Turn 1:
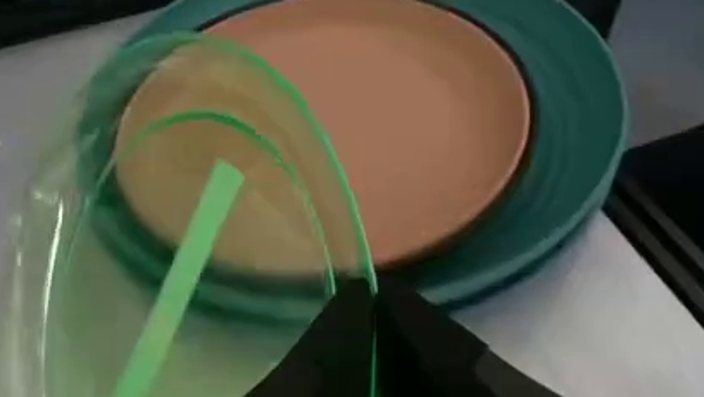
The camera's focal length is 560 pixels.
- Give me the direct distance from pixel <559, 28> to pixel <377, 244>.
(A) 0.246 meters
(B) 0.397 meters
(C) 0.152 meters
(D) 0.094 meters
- C
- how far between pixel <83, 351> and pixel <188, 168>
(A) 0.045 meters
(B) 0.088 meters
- B
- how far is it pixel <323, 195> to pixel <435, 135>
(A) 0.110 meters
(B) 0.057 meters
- B
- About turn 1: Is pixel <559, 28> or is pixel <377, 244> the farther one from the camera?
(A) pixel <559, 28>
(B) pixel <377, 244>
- A
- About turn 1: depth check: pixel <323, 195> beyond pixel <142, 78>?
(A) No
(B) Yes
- A
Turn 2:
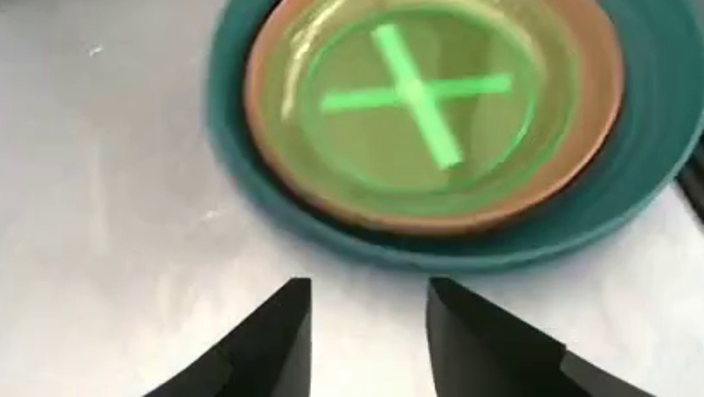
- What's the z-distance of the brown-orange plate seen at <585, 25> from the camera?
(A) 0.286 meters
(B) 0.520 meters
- A
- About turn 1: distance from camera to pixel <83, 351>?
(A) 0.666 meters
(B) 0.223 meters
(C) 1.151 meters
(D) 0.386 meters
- B
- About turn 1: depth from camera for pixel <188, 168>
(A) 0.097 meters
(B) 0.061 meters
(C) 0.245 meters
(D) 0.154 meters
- C
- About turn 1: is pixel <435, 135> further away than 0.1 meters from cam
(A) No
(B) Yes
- B
